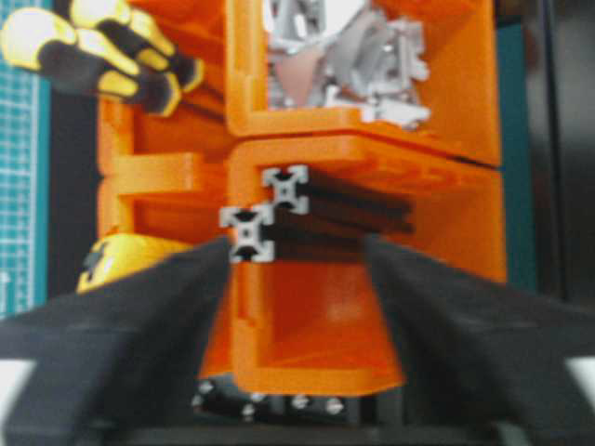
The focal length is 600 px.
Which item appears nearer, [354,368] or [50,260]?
[354,368]

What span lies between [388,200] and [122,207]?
144mm

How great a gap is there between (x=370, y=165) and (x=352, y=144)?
1.01 inches

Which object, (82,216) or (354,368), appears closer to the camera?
(354,368)

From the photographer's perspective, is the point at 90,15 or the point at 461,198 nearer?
the point at 90,15

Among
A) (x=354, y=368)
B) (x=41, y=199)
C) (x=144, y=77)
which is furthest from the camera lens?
(x=41, y=199)

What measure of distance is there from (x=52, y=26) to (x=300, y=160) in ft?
0.386

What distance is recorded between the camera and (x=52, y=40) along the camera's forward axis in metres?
0.251

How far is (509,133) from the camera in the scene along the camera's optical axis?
35.6cm

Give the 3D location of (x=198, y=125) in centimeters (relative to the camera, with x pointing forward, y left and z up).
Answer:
(38.4, 6.1, 6.8)

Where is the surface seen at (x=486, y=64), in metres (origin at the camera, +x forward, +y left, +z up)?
(0.349, -0.111, 0.097)

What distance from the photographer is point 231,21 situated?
0.875ft

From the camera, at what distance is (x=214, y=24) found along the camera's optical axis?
0.348 meters

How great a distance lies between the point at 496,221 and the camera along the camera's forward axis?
1.118 feet

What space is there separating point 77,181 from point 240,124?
0.252 meters

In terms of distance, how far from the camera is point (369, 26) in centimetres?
28.9

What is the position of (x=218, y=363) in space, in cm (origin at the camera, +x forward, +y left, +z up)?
(31.1, 3.9, -6.8)

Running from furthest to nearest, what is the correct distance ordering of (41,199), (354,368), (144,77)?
(41,199)
(144,77)
(354,368)

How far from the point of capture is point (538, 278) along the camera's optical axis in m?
0.331

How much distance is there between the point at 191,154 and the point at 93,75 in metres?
0.061

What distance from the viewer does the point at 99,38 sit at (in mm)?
272

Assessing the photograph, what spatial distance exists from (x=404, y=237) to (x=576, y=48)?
0.469 feet

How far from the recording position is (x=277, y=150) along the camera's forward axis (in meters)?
0.253
